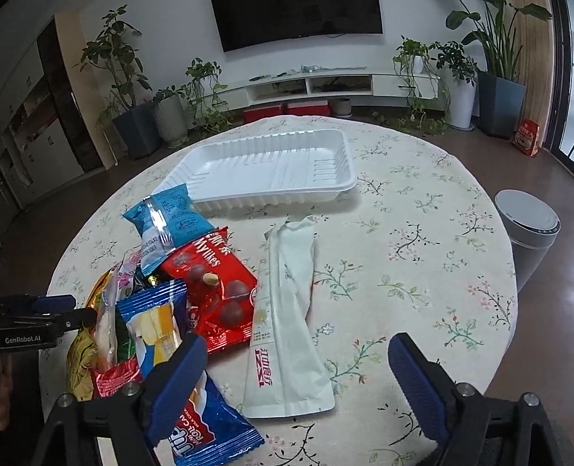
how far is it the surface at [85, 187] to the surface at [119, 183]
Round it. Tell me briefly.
~89 cm

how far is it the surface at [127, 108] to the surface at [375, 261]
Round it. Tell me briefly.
~281 cm

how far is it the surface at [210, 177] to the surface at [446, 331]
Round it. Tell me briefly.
~38 cm

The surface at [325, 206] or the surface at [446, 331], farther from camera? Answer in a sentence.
The surface at [325, 206] is farther.

